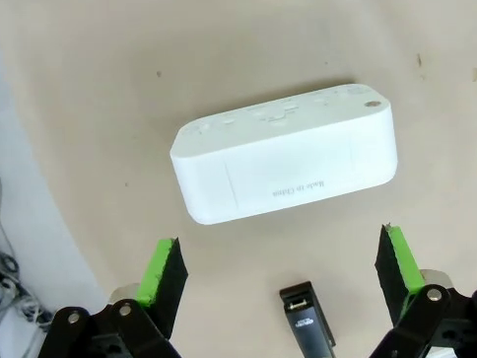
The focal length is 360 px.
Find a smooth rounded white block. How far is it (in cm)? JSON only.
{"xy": [286, 154], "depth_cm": 19.6}
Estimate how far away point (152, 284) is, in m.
0.110
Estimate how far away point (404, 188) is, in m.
0.290
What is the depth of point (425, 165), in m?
0.282
